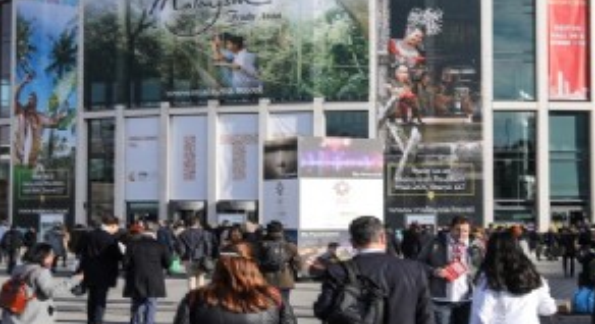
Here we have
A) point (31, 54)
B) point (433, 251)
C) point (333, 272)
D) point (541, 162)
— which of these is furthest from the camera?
point (31, 54)

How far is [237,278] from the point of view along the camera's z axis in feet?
16.0

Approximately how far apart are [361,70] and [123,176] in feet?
47.9

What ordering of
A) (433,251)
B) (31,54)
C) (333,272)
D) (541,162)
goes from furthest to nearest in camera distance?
(31,54)
(541,162)
(433,251)
(333,272)

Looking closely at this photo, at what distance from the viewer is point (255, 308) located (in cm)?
482

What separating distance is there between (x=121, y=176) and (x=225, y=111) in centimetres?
719

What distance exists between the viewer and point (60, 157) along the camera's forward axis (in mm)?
56193

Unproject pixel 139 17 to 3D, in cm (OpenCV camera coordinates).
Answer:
(-830, -768, 5380)

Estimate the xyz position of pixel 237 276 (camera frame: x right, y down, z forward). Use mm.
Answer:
(-291, 561, 4868)

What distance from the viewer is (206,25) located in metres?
52.0

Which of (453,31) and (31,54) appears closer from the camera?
(453,31)

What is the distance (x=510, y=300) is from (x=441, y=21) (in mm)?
43077

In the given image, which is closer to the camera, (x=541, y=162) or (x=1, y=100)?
(x=541, y=162)

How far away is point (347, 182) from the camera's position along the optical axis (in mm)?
24320

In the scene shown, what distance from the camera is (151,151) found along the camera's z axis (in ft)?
175

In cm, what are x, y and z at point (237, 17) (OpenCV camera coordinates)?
(-302, -742, 5130)

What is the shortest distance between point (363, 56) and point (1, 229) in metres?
19.4

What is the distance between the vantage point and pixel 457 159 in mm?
47213

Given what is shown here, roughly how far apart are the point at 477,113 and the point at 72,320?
3349 cm

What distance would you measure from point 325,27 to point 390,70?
4049mm

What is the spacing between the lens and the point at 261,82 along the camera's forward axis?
50790 millimetres

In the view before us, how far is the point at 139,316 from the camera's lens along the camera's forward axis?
48.6 feet
